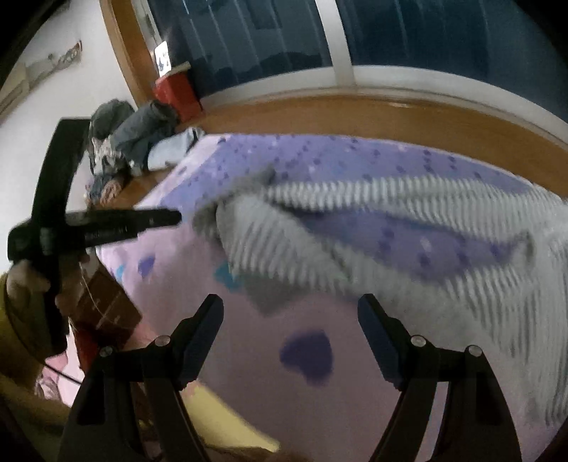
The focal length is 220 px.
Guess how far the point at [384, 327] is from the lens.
Its depth is about 7.9 cm.
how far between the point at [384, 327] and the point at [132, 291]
Approximately 30.8 cm.
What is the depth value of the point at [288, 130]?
Somewhere near 40.4 cm.
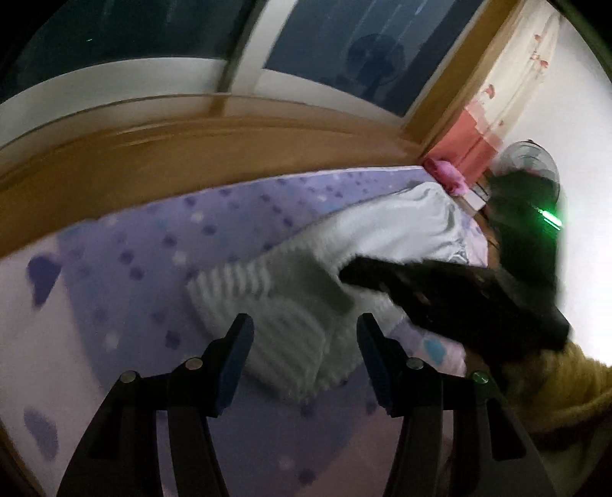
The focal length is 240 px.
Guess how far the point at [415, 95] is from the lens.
Its depth is about 58.8 cm.
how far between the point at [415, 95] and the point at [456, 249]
Approximately 56.6 cm.
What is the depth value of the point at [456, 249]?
Somewhere near 41.0 cm.
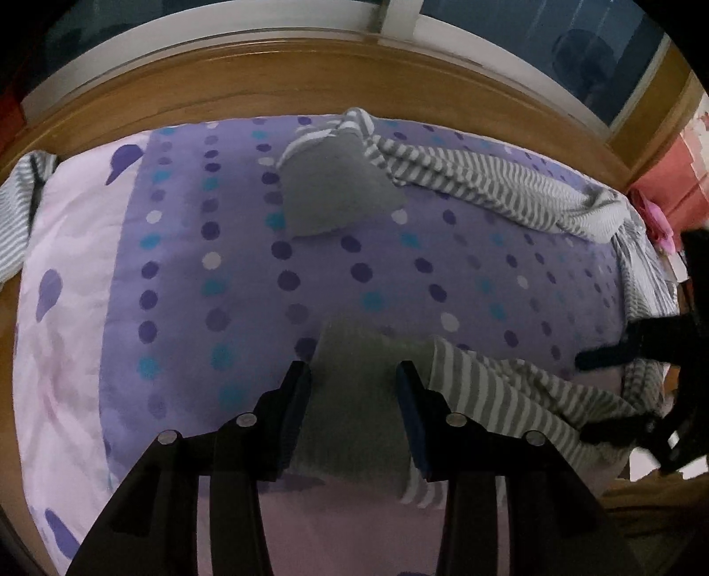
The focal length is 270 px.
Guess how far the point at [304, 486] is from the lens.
Its depth is about 9.8 cm.
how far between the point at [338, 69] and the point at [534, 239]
Approximately 23.3 cm.
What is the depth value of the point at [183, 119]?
Somewhere near 17.1 cm.
